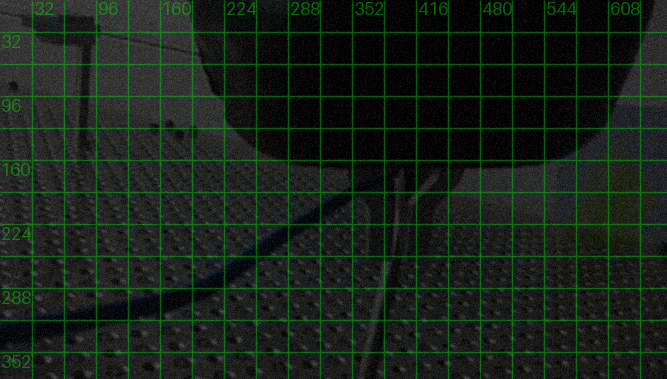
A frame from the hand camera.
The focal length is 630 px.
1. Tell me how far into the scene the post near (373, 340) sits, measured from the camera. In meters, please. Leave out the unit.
0.272
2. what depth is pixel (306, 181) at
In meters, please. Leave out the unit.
0.606
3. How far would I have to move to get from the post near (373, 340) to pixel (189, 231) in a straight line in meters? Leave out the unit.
0.207
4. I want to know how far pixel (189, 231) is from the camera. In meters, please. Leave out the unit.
0.439
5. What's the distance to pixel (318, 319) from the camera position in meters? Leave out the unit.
0.346
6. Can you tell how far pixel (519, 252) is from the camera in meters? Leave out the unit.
0.515
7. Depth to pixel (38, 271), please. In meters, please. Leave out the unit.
0.346
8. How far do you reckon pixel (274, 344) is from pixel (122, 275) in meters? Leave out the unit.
0.103
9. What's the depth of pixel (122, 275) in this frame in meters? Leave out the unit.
0.356
